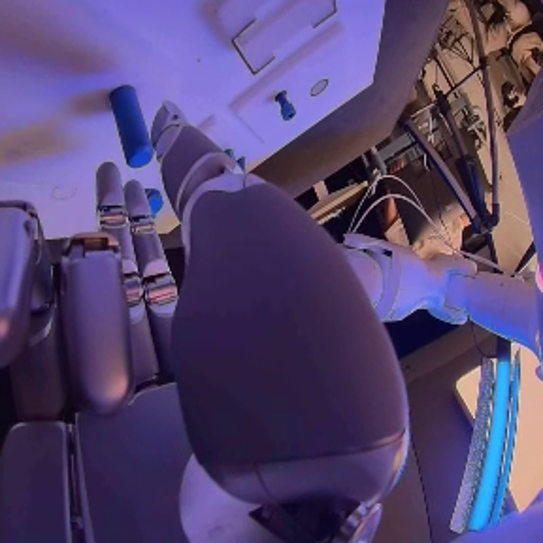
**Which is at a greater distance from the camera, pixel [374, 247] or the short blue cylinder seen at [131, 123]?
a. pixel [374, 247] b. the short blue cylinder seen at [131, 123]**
a. pixel [374, 247]

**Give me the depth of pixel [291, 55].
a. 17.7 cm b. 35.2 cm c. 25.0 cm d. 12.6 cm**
a. 17.7 cm

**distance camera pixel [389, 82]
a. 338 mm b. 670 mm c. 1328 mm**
a. 338 mm

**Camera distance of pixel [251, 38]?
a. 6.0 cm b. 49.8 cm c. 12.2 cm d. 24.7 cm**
c. 12.2 cm

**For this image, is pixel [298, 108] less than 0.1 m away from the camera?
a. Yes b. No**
b. No

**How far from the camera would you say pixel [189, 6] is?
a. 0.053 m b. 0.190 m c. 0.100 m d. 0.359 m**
c. 0.100 m

